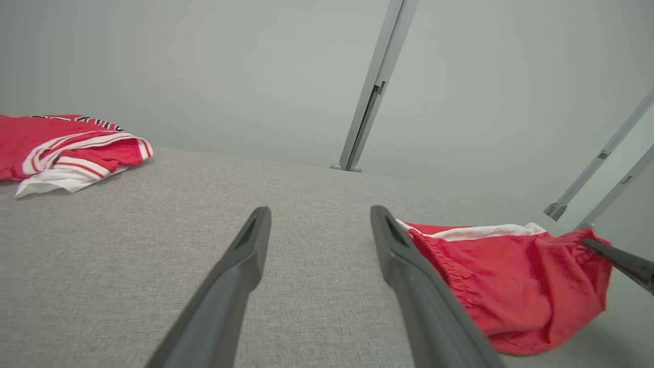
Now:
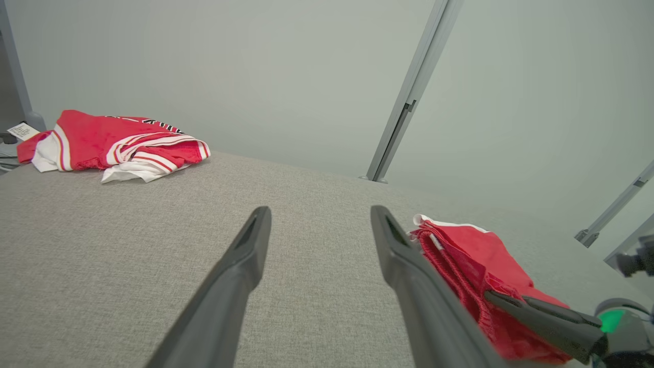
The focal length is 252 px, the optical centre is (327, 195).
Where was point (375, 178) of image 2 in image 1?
[348, 165]
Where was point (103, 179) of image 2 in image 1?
[17, 193]
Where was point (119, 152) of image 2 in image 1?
[39, 159]
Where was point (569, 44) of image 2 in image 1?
[536, 18]
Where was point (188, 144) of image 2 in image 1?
[126, 143]
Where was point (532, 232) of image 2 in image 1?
[506, 213]
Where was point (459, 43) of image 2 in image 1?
[426, 18]
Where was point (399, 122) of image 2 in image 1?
[370, 105]
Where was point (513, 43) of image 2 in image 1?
[481, 17]
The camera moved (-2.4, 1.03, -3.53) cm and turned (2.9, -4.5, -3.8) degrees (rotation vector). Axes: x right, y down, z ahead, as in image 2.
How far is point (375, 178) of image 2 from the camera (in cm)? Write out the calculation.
In image 1: (348, 165)
Lens distortion: small
Corrected for the turn = (348, 165) rotated by (-2.9, 4.5, 3.8) degrees = (369, 180)
Parallax in x = 369 − 375 = -6 px, too small to triangulate
Depth ≈ 85.3 cm
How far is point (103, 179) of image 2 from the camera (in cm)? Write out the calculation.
In image 1: (17, 193)
Lens distortion: too large to triangulate
Depth ≈ 29.7 cm
